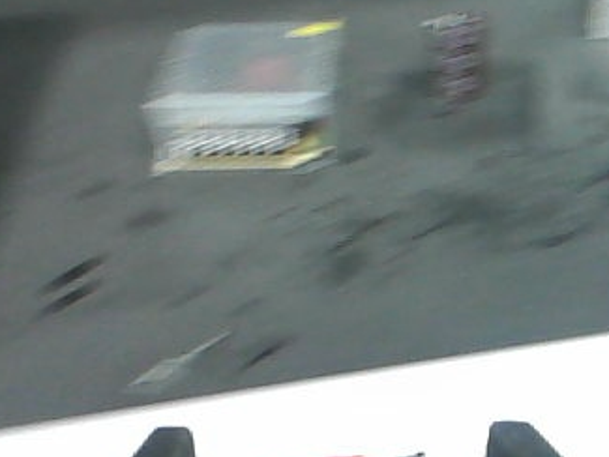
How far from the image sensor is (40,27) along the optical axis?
2.460 ft

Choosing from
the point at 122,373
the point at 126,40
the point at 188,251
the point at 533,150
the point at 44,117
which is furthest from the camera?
the point at 126,40

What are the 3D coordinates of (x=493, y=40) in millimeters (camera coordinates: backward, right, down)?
(-666, 136, -135)

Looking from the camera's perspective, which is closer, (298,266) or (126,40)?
(298,266)

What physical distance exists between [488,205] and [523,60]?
0.585 feet

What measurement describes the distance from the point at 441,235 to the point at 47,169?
0.800ft

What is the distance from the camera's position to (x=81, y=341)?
434 mm

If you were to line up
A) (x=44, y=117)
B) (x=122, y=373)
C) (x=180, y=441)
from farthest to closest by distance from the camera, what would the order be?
(x=44, y=117), (x=122, y=373), (x=180, y=441)

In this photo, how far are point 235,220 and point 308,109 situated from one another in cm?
7.9

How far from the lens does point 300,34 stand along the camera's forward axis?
23.75 inches

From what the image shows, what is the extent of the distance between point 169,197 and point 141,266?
6.5 centimetres

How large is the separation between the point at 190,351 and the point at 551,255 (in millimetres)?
183

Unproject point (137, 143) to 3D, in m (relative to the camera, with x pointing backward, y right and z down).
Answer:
(-0.584, -0.103, -0.053)

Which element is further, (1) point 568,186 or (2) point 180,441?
(1) point 568,186

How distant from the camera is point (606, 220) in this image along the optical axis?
18.74 inches

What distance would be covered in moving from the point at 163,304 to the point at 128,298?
1.9 centimetres

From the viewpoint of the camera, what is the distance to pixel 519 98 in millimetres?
593

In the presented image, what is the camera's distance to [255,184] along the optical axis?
53.4 cm

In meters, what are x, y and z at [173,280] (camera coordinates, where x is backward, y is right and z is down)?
(-0.466, -0.065, 0.026)

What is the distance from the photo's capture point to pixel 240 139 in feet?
1.777

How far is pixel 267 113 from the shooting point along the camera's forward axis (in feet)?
1.759

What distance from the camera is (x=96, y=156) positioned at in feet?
1.886

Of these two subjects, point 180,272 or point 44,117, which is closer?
point 180,272
